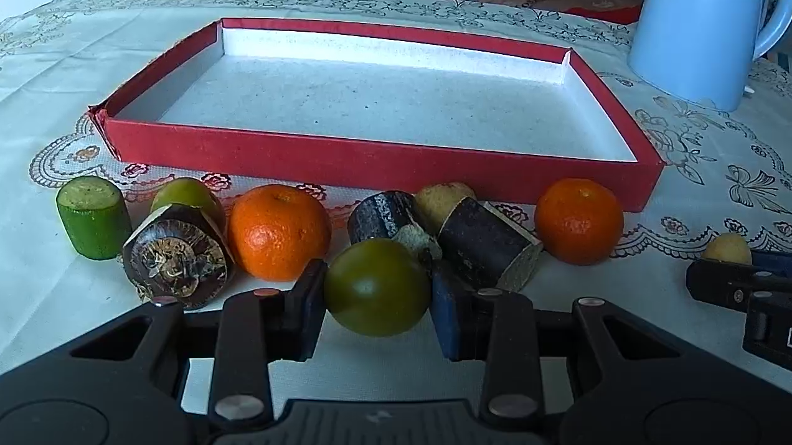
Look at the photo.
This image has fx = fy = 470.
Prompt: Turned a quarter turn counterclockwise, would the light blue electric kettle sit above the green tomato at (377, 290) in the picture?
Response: Yes.

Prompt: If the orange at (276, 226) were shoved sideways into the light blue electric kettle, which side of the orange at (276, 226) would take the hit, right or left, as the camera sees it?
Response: Right.

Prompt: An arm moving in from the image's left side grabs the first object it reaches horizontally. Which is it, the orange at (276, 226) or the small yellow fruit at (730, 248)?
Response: The orange.

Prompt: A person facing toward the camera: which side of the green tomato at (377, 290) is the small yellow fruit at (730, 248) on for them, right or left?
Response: Left.

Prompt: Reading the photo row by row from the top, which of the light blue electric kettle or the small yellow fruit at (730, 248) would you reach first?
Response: The light blue electric kettle.

